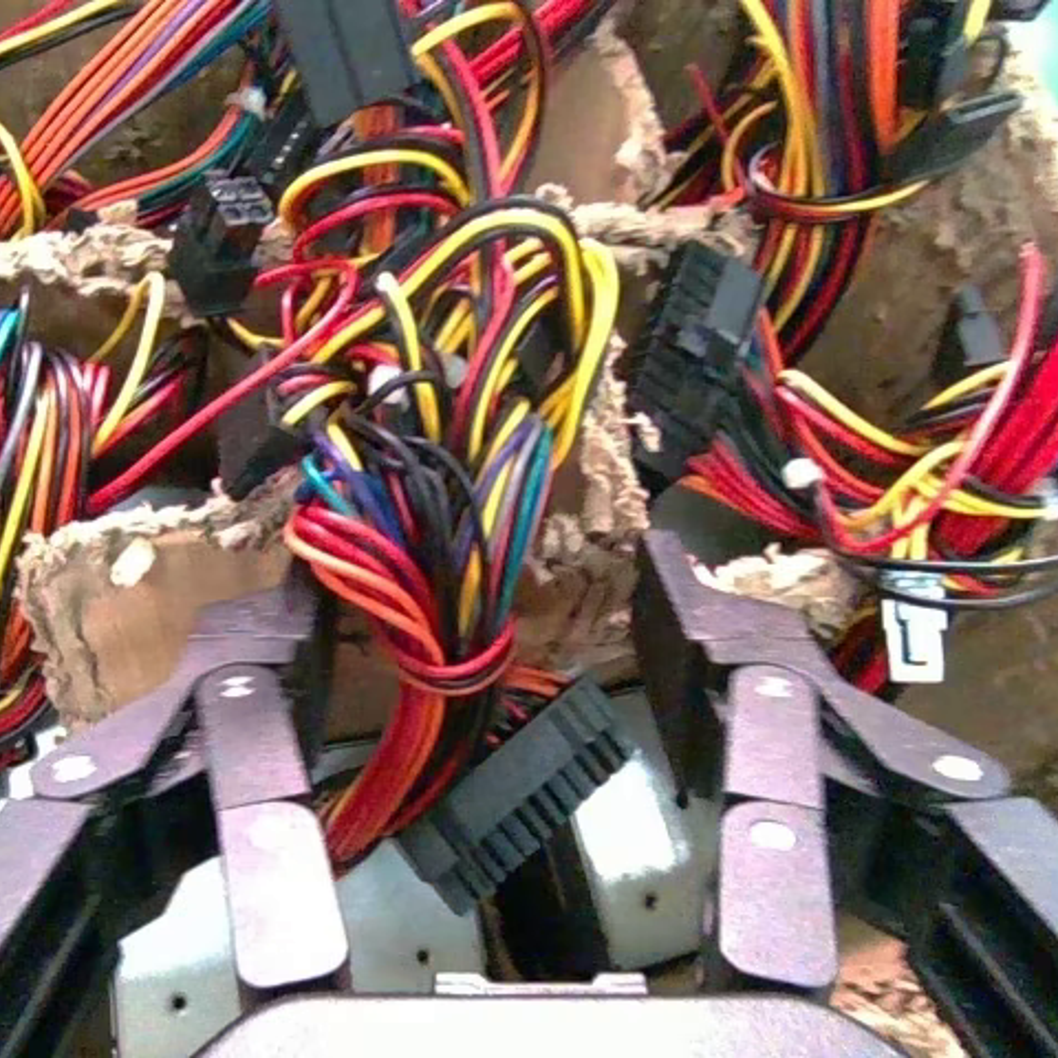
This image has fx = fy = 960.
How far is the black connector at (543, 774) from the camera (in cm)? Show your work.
Actual size: about 4.7 cm
Edges: (426, 881), (612, 712)
Apparent size = sqrt((612 - 426)^2 + (881 - 712)^2) = 251 px
Distance from the camera = focal length * actual size / apparent size = 960 * 4.7 / 251 = 18.0 cm
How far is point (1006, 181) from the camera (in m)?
0.19
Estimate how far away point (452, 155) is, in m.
0.16
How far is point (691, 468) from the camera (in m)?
0.20
